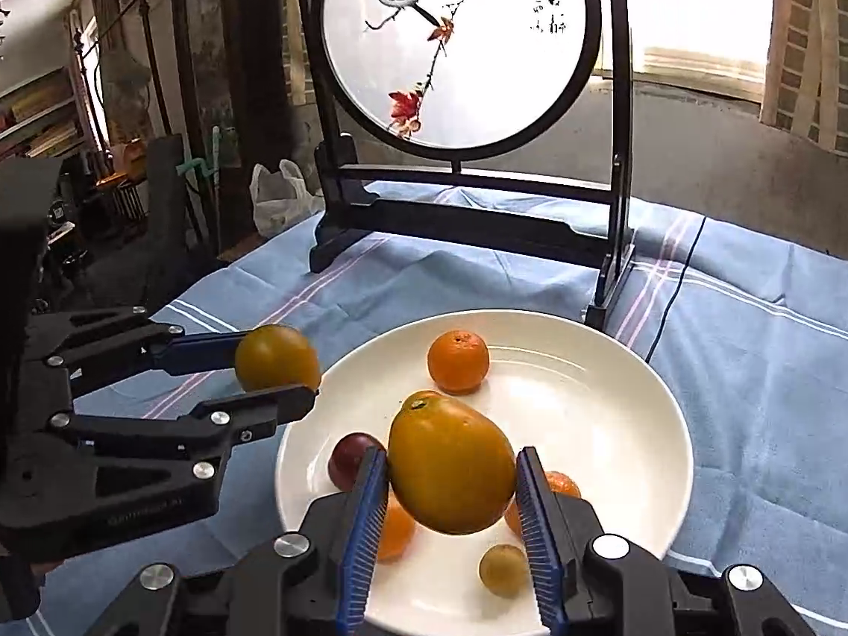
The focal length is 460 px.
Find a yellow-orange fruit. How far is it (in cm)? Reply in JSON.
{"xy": [450, 470], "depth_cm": 11.3}
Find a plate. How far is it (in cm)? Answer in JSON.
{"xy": [599, 402], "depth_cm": 31.0}
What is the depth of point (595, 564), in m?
0.070
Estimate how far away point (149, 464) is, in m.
0.118
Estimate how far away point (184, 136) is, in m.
1.647
